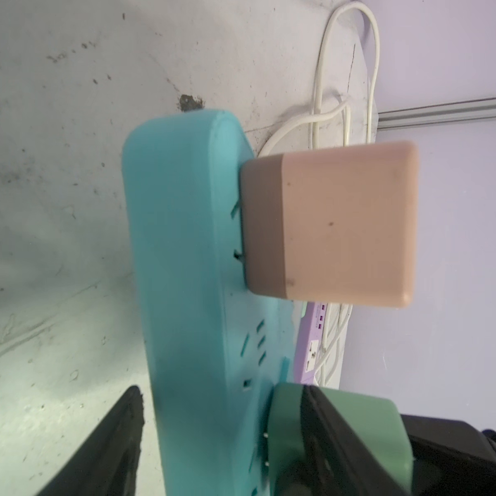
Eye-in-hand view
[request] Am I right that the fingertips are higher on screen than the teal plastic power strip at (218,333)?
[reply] no
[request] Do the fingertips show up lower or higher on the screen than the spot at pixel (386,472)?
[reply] higher
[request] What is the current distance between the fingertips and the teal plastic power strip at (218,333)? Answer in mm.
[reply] 32
